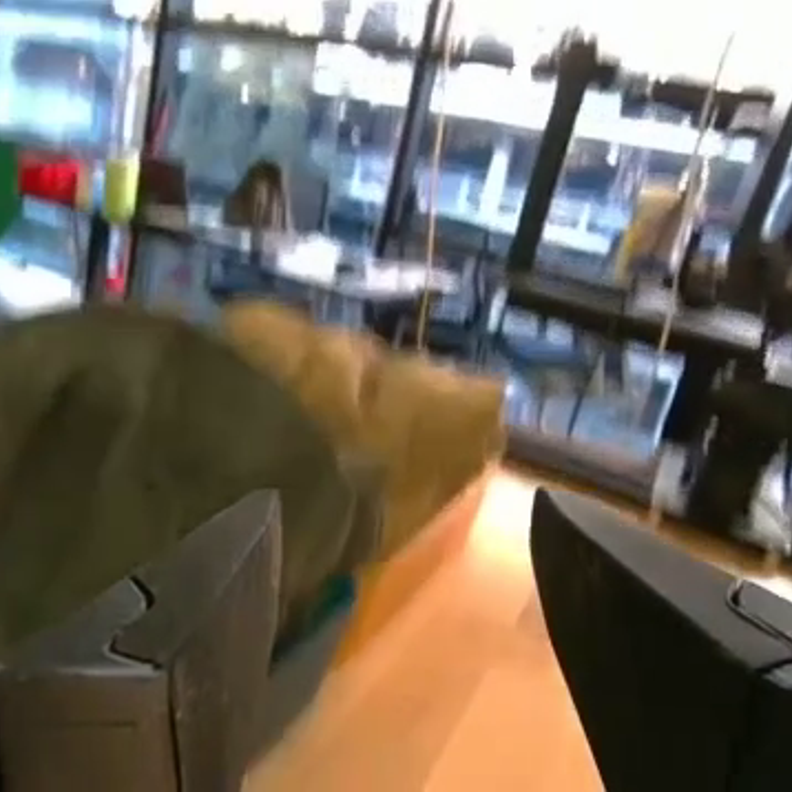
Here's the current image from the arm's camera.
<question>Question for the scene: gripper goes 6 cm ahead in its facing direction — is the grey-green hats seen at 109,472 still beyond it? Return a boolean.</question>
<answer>true</answer>
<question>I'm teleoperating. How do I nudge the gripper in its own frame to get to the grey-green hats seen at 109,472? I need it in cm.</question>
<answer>9.0 cm to the left, 6.0 cm down, 14.3 cm forward</answer>
